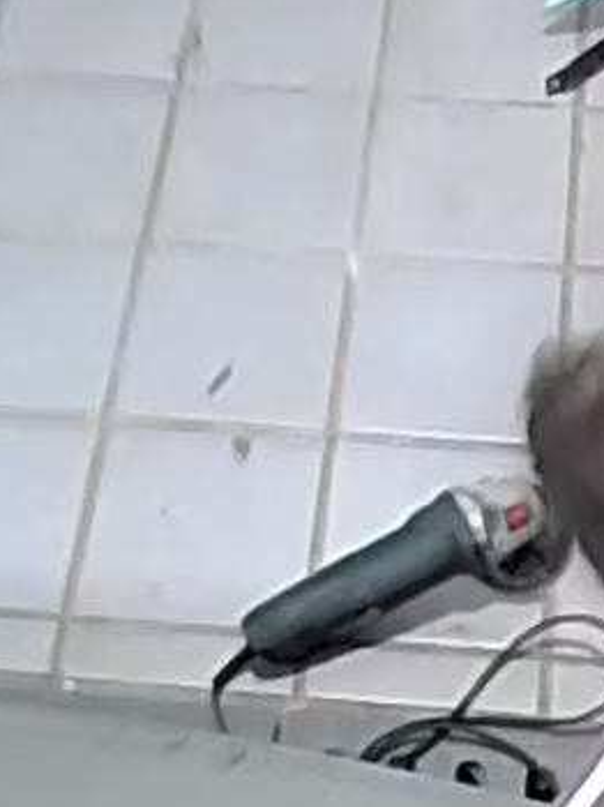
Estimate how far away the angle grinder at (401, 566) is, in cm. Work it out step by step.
Endpoints: (241, 636), (559, 529)
True span ≈ 28.3 cm
Span in pixels = sqrt((559 - 241)^2 + (636 - 529)^2) = 336 px
Focal length ≈ 1690 px
Distance from the camera = focal length * true span / span in pixels = 1690 * 28.3 / 336 = 142.3 cm
